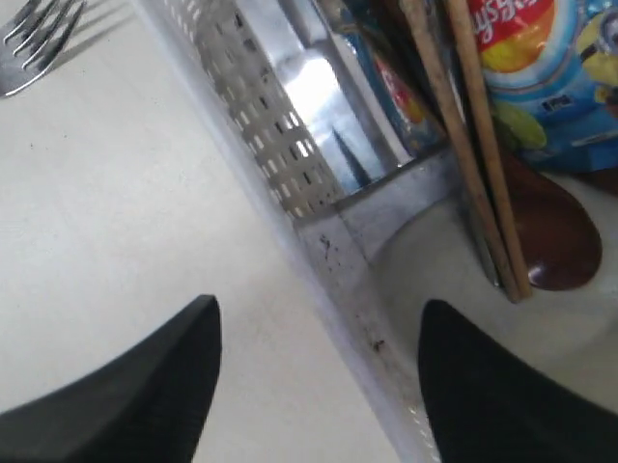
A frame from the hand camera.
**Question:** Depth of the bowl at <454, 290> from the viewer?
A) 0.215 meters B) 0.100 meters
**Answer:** A

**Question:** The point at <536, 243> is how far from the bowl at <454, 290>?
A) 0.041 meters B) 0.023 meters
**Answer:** A

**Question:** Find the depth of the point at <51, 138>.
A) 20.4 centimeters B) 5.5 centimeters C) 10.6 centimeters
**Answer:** A

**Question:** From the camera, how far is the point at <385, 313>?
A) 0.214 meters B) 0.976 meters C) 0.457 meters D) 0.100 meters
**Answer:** A

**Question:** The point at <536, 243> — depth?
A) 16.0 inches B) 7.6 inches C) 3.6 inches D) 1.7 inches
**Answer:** B

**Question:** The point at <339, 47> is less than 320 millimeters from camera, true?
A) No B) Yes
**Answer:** B

